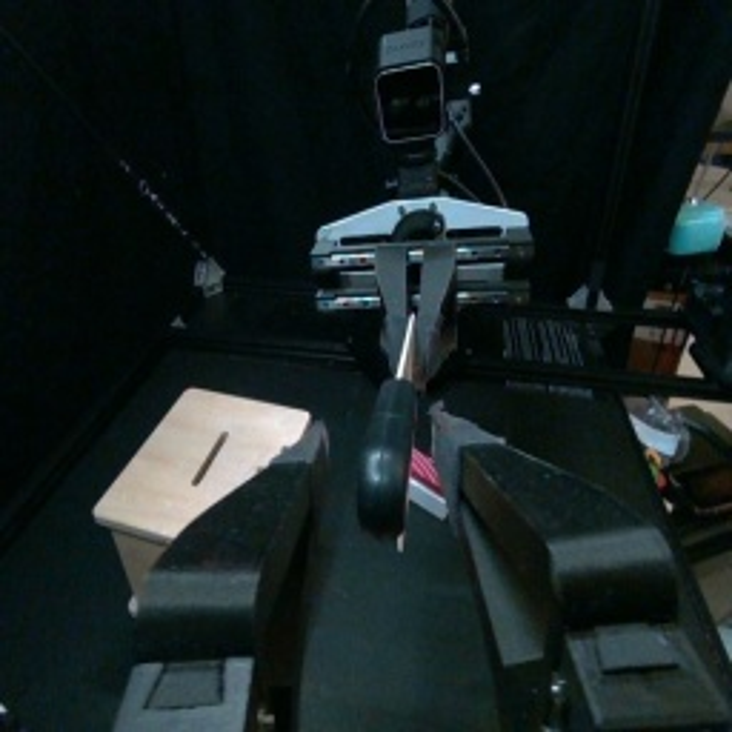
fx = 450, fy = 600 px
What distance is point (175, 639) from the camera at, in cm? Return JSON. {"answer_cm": 7.0}
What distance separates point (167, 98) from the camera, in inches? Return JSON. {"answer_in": 25.8}
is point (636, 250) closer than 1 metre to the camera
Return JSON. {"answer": true}
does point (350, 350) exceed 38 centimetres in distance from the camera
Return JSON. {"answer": true}
